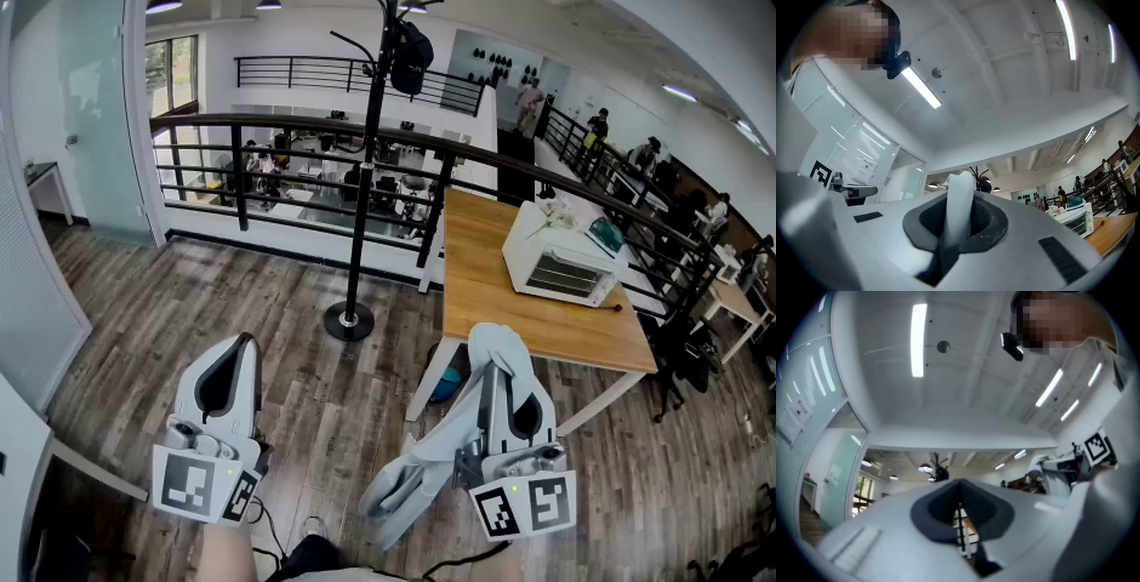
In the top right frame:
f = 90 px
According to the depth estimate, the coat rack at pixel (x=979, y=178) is 1.1 m from the camera.
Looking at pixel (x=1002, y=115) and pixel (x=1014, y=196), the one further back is pixel (x=1014, y=196).
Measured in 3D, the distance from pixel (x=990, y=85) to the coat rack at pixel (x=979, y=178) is 2.3 m.
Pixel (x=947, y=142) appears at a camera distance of 2.9 m.
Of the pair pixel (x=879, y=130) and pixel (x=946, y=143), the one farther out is pixel (x=946, y=143).
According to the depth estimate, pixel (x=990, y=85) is 1.9 m from the camera.
